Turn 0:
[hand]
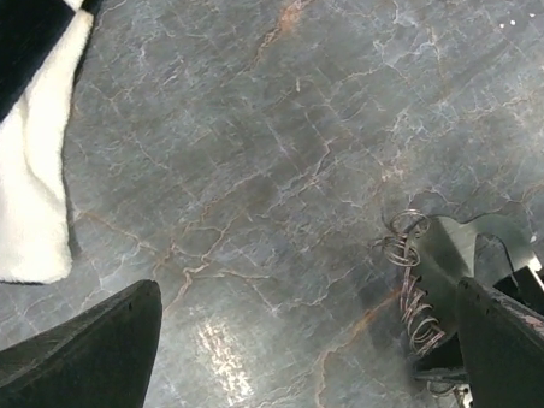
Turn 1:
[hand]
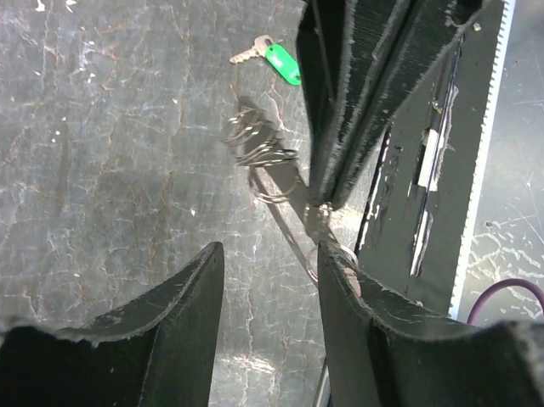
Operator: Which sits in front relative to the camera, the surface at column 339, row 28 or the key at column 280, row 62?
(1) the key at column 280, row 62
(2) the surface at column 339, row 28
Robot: 2
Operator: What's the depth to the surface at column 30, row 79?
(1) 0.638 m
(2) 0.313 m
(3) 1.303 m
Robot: 2
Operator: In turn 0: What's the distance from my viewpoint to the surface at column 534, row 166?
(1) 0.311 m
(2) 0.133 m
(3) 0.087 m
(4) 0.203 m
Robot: 1
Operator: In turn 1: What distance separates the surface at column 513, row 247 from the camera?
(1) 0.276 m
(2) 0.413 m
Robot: 2
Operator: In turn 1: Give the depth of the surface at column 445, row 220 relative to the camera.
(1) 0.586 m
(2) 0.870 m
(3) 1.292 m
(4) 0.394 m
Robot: 4
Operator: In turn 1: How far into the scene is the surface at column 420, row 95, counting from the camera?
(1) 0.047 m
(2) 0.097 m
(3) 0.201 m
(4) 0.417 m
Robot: 4
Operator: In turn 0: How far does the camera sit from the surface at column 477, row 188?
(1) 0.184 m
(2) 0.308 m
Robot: 2
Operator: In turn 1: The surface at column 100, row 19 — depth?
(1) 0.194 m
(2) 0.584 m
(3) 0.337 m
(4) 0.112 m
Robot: 3
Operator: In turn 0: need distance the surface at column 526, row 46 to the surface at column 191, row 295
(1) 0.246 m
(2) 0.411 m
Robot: 1
